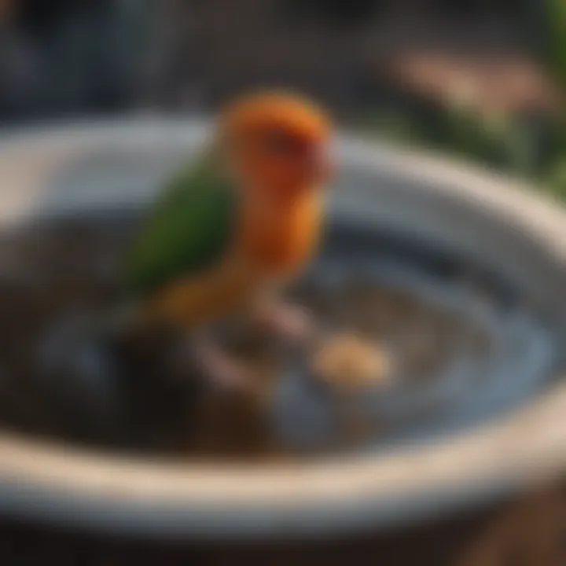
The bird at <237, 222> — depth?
80.6 cm
